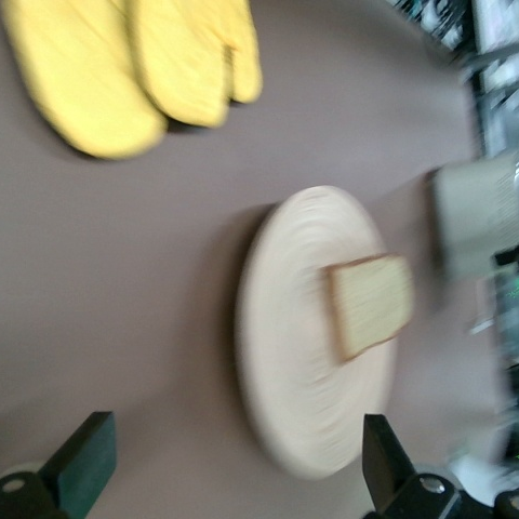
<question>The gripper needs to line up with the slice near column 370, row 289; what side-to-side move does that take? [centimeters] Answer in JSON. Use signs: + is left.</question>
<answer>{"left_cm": -13.1}</answer>
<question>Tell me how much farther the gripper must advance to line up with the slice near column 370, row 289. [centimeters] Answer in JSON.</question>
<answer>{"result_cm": 33.1}</answer>
